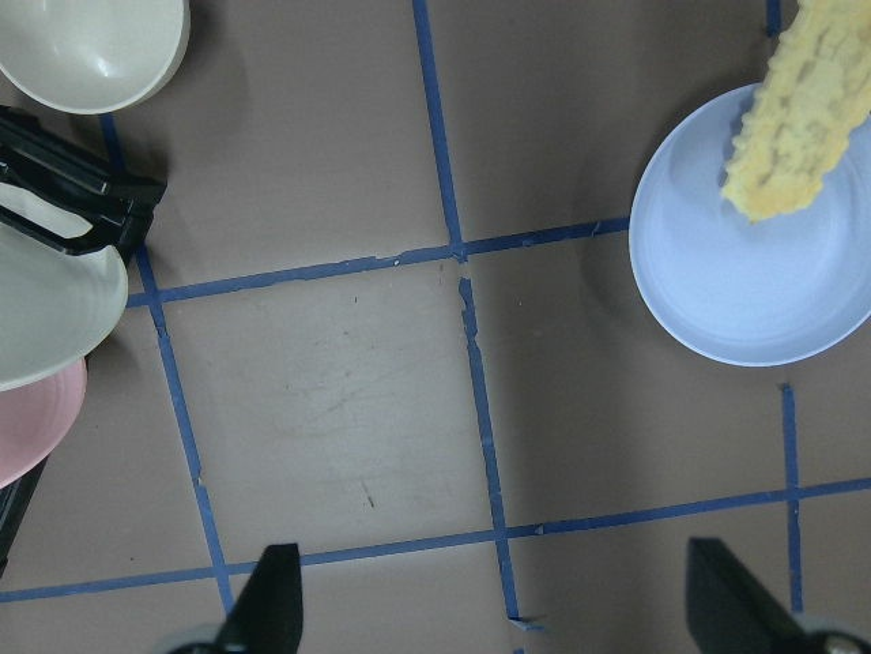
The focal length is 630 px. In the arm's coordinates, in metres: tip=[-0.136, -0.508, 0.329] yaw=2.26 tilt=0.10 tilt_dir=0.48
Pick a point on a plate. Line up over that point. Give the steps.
Plate: pixel (769, 292)
Where the gripper would land: (464, 315)
Error right in the picture ≈ 0.230 m
Error up in the picture ≈ 0.018 m
Picture right, in the arm's axes = (cos(yaw), sin(yaw)) = (cos(2.26), sin(2.26)) = (-0.636, 0.772)
Picture up, in the arm's axes = (-sin(yaw), cos(yaw)) = (-0.772, -0.636)
Move = error right × picture right + error up × picture up = 0.230 × (-0.636, 0.772) + 0.018 × (-0.772, -0.636) = (-0.160, 0.166) m
New position = tip + move = (-0.136, -0.508) + (-0.160, 0.166) = (-0.296, -0.342) m
Distance to move = √((-0.160)² + 0.166²) = 0.231 m
Lined up before moving (within 0.02 m)? 0.231 ≥ 0.02, so no
